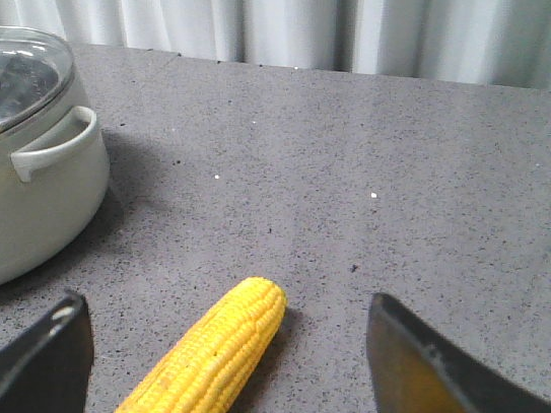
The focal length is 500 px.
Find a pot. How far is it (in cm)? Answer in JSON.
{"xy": [6, 161], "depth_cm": 34.4}
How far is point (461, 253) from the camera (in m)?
0.40
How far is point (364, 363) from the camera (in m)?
0.33
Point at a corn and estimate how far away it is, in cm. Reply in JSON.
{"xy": [176, 408], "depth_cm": 26.8}
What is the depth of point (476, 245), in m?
0.40
